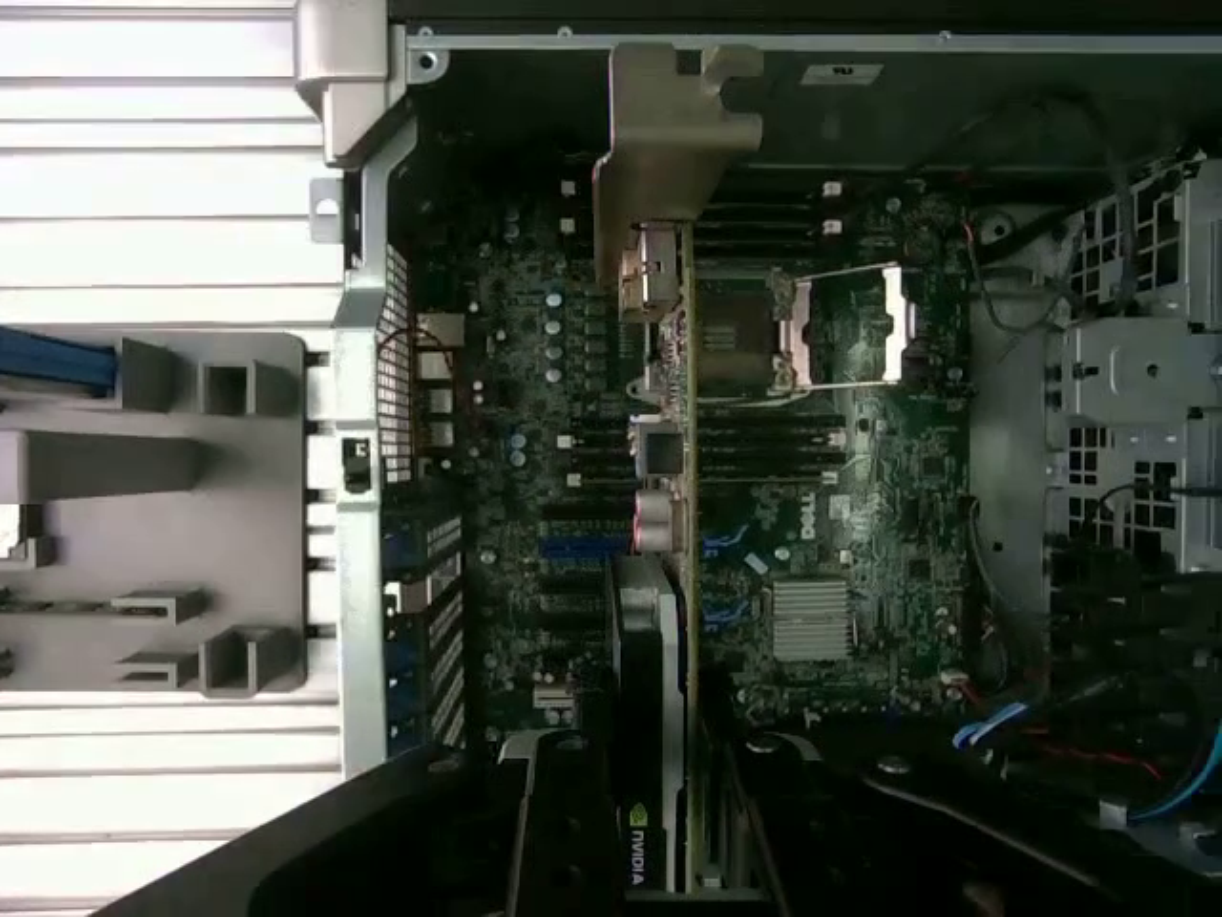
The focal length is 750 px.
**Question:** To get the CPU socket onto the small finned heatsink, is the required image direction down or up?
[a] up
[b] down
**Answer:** b

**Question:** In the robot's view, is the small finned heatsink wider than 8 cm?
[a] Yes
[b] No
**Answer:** b

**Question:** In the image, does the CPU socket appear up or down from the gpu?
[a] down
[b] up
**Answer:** b

